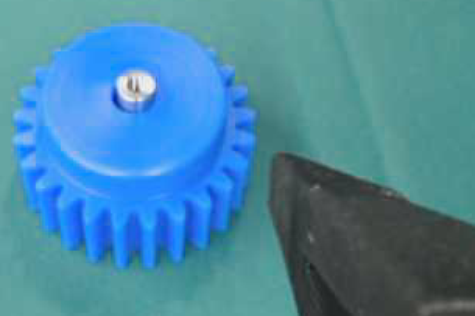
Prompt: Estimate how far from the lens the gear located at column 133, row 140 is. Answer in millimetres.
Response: 309

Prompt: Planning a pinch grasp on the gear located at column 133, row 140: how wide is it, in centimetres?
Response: 7.6

